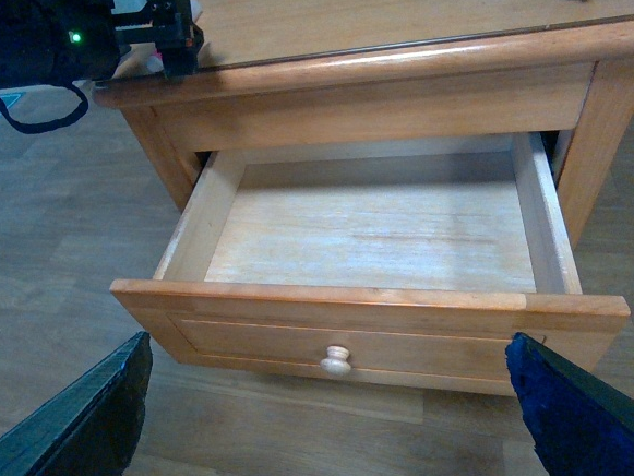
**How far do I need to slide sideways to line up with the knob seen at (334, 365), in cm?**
To line the gripper up with the knob seen at (334, 365), it needs to move 3.0 centimetres right.

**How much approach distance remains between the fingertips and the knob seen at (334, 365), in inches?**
The knob seen at (334, 365) lies ahead of the gripper tips, along the gripper axis, by 6.8 inches.

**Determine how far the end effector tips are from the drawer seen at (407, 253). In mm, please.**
The distance from the fingertips to the drawer seen at (407, 253) is 355 millimetres.

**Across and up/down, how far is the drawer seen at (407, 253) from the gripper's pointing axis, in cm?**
To line the gripper up with the drawer seen at (407, 253) in its own frame, it should move 11.3 centimetres right and 15.6 centimetres down.

